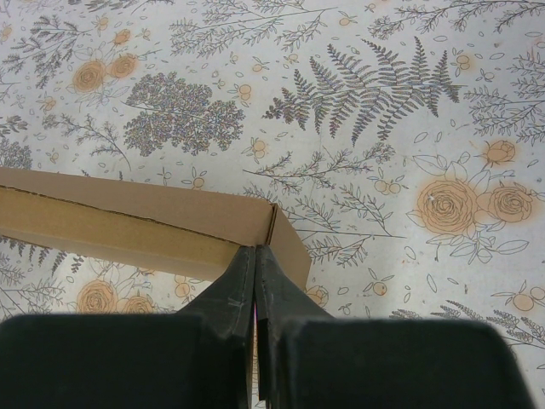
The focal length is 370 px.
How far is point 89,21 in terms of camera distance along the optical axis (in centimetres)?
40.8

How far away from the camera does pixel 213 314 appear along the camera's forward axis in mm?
78

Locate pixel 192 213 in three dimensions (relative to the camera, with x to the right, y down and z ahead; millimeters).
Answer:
(-35, 4, 158)

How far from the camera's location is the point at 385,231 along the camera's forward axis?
27.5 centimetres

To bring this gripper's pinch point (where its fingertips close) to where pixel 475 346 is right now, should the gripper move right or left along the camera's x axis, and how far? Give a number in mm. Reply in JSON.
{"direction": "right", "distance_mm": 25}

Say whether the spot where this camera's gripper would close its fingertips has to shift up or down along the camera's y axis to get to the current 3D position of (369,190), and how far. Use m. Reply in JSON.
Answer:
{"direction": "up", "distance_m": 0.031}

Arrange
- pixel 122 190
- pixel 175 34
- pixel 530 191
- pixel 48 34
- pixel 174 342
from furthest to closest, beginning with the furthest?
pixel 48 34
pixel 175 34
pixel 530 191
pixel 122 190
pixel 174 342

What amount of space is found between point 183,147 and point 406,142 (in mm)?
190

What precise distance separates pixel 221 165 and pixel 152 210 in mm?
161

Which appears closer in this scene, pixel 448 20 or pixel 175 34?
pixel 448 20

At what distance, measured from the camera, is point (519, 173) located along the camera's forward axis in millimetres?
268

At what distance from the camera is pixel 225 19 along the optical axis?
367mm

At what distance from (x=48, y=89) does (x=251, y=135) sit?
245 mm

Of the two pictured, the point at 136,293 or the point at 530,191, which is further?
the point at 136,293

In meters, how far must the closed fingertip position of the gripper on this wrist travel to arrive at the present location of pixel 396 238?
0.156

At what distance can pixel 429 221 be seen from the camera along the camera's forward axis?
0.271m

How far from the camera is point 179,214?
0.158 m

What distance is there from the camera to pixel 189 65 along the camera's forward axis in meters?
0.359

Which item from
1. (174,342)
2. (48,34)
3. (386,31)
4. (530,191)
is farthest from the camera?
(48,34)

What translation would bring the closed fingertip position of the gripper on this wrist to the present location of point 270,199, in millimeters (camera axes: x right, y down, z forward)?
(5, -24, 151)

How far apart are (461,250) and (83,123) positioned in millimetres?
359

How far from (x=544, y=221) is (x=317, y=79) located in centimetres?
20.2

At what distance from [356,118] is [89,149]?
25.4 centimetres

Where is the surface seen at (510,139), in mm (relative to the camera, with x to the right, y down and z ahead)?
(175, -48, 276)

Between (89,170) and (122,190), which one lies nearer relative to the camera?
(122,190)

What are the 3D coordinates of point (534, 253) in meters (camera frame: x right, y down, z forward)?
(0.175, 0.033, 0.251)

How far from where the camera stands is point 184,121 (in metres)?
0.341
